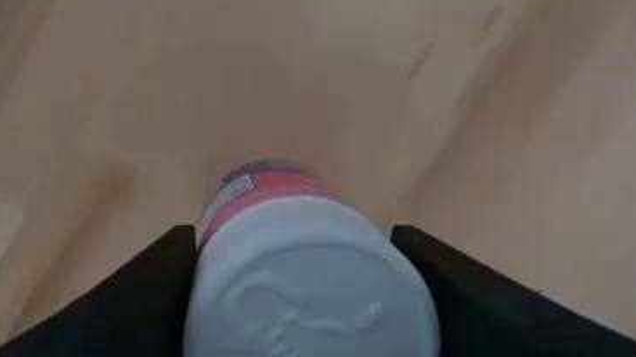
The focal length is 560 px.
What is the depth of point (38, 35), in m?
0.151
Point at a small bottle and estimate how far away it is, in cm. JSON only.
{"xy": [311, 333], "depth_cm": 8.1}
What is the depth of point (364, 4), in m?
0.155
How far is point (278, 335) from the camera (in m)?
0.080
